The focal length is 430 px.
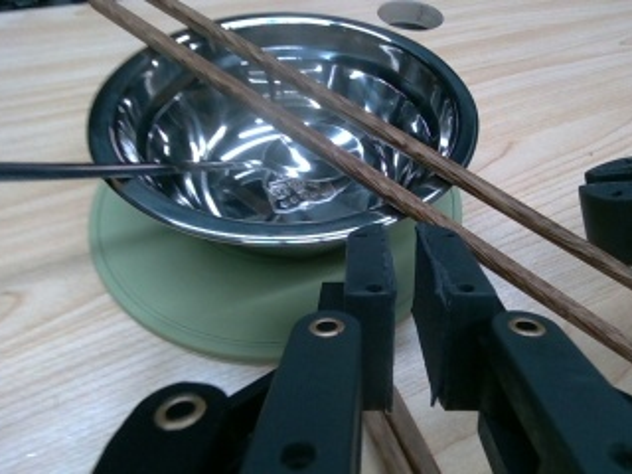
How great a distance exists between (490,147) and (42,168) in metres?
0.197

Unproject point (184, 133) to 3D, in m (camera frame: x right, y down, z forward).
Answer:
(-0.054, -0.043, 0.183)

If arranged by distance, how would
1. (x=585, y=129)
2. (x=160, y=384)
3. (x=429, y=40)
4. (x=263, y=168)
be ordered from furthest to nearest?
(x=429, y=40) > (x=585, y=129) > (x=263, y=168) > (x=160, y=384)

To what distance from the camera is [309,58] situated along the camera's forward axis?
7.99 inches

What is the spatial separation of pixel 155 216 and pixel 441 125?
0.108m

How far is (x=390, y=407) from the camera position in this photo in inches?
2.97

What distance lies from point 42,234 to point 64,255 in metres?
0.017

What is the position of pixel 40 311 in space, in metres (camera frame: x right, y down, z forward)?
(-0.099, 0.027, 0.164)

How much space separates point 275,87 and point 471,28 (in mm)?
187

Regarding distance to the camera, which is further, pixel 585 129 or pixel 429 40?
pixel 429 40

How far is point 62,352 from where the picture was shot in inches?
6.07

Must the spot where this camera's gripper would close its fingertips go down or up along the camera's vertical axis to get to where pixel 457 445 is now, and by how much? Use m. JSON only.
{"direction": "down", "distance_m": 0.058}

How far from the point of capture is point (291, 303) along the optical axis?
160 mm

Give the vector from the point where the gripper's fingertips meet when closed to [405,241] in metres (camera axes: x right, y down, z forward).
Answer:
(0.017, -0.006, 0.065)

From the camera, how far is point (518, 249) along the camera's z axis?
17.9 cm

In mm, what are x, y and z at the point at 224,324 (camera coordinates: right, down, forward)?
(-32, 31, 155)

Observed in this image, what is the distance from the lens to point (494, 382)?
0.218 feet

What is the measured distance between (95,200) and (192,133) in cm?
5.2

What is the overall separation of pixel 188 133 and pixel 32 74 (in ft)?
0.465

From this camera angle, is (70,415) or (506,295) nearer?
(70,415)

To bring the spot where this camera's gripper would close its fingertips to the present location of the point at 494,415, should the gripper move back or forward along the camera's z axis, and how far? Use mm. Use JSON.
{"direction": "back", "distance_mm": 46}

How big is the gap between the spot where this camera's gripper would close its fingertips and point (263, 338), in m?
0.062

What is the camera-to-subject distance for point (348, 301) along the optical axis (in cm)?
7.1

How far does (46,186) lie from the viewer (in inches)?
8.04

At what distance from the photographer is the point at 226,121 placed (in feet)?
0.640

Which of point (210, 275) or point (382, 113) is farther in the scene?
point (382, 113)

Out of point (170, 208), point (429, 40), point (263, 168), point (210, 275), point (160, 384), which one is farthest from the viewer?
point (429, 40)
